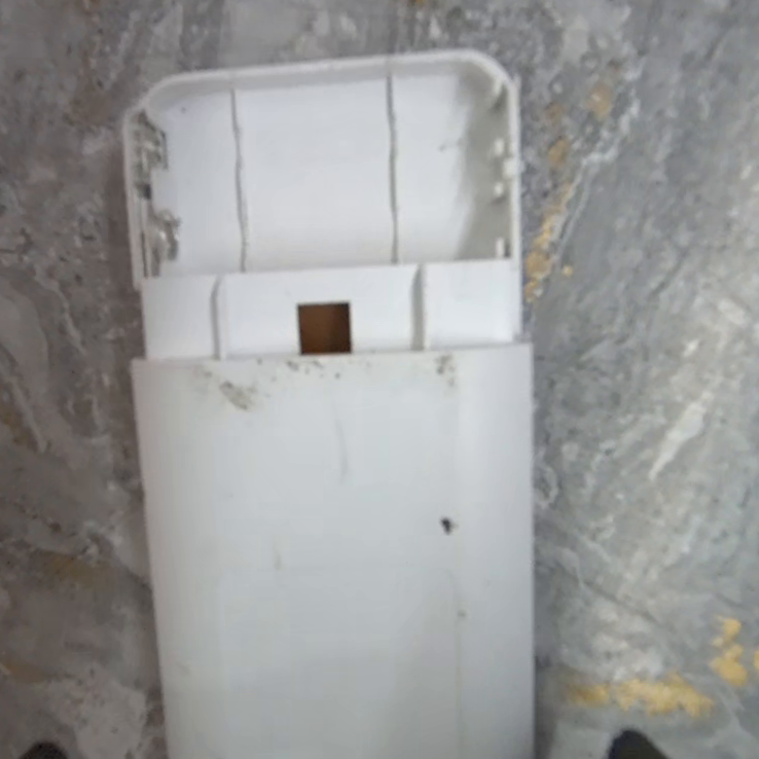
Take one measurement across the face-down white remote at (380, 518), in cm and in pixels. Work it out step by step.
Actual size ≈ 5.2 cm
Endpoints: (146, 528), (531, 512)
Size in pixels = √((531 − 146)² + (528 − 512)²) = 385 px
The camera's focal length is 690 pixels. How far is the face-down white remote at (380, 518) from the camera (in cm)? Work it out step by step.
Depth = focal length × actual size / size in pixels = 690 × 5.2 / 385 = 9.3 cm
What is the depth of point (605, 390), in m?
0.104
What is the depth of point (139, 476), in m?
0.112
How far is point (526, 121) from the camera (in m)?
0.100
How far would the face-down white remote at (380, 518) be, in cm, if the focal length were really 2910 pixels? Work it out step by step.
Depth = focal length × actual size / size in pixels = 2910 × 5.2 / 385 = 39.3 cm
